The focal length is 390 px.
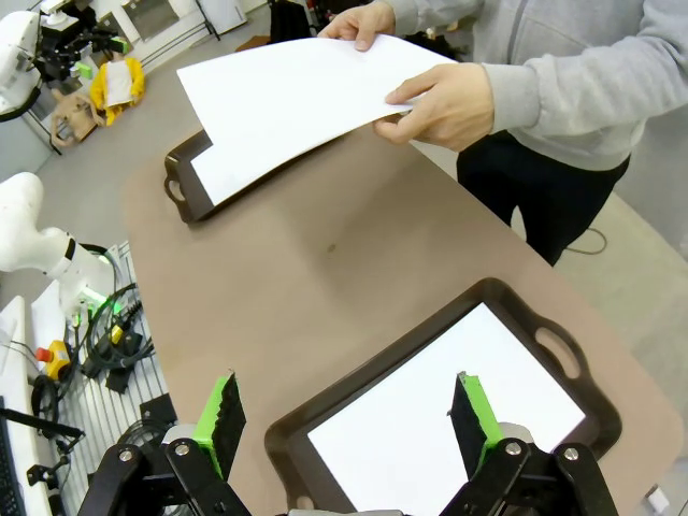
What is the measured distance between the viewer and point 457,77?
0.34m

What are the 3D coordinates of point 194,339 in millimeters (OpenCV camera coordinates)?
(-257, 119, 613)

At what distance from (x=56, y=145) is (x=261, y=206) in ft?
13.19

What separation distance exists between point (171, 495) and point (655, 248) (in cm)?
189.0

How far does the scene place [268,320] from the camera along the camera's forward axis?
0.59 meters

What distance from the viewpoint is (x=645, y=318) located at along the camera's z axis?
1.21 meters

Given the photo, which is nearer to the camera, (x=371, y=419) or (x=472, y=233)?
(x=371, y=419)

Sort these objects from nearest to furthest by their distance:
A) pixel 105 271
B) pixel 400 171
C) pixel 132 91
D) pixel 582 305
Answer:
1. pixel 582 305
2. pixel 400 171
3. pixel 105 271
4. pixel 132 91

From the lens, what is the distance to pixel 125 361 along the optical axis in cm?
75.1

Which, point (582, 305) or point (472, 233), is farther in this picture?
point (472, 233)

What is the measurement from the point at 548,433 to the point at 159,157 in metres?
1.03

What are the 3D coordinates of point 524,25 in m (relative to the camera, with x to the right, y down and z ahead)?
(0.259, -0.356, 0.448)

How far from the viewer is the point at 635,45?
0.995 feet

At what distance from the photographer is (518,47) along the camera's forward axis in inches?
18.98

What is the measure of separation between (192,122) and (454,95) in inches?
110.24

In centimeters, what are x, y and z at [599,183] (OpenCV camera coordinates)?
(48.8, -16.5, 62.9)

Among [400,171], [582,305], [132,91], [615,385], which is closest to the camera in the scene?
[615,385]

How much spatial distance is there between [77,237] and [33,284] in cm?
55.5

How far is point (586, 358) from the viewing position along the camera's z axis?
0.44 m

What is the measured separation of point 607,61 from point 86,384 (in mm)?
1169

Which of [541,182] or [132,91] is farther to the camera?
[132,91]

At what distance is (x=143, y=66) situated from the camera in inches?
136.76

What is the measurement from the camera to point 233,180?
30.38 inches
